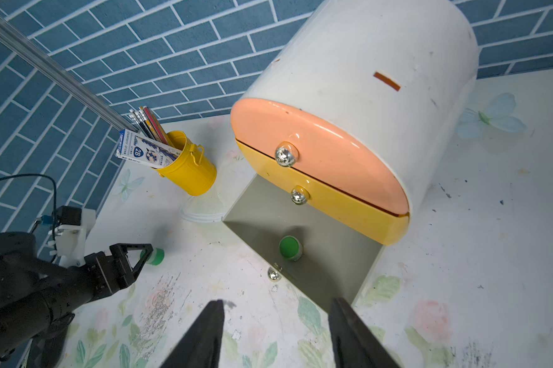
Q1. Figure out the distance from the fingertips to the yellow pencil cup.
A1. about 40.1 cm

